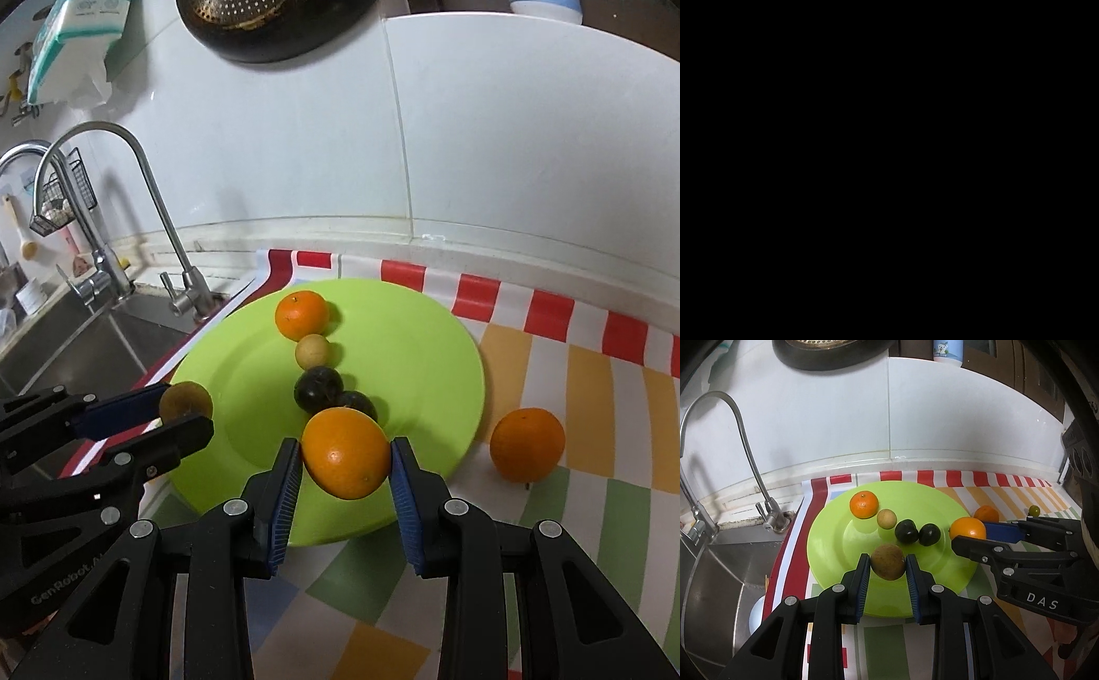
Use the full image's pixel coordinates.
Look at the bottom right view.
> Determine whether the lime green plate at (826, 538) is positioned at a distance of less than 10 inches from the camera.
Yes
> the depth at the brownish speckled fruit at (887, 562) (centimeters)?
Roughly 10.8 centimeters from the viewpoint.
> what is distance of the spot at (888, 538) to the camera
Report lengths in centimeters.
20.3 centimeters or so.
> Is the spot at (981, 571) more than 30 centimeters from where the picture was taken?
No
